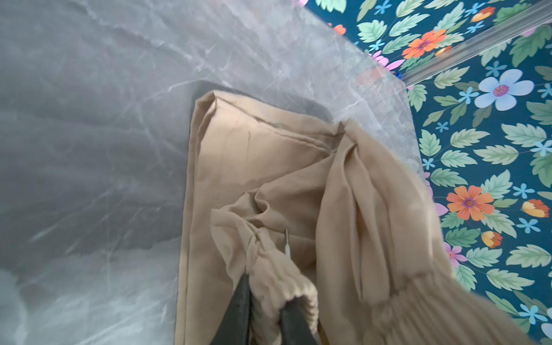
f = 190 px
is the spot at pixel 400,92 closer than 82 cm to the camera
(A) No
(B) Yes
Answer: B
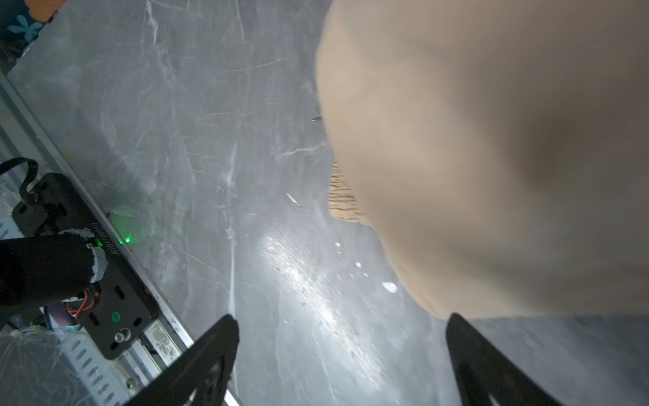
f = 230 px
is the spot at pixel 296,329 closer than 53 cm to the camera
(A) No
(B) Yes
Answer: B
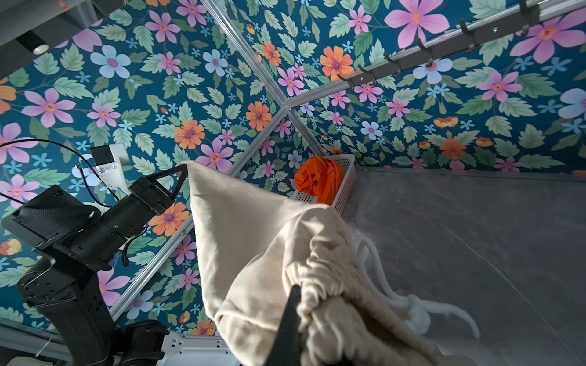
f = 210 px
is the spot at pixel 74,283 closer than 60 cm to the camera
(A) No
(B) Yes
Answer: B
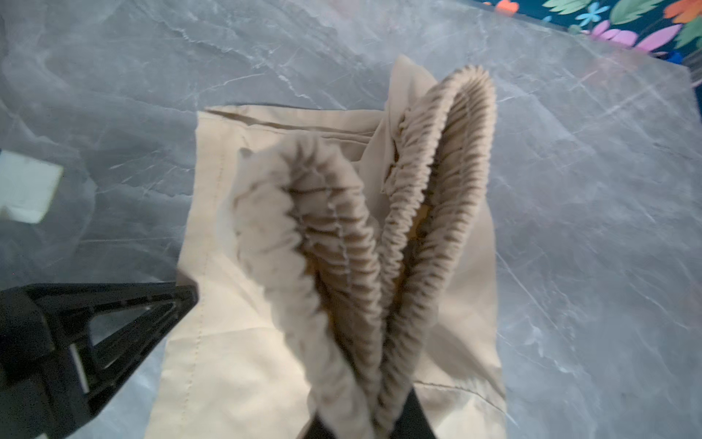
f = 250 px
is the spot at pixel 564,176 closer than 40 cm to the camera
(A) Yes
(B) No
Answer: A
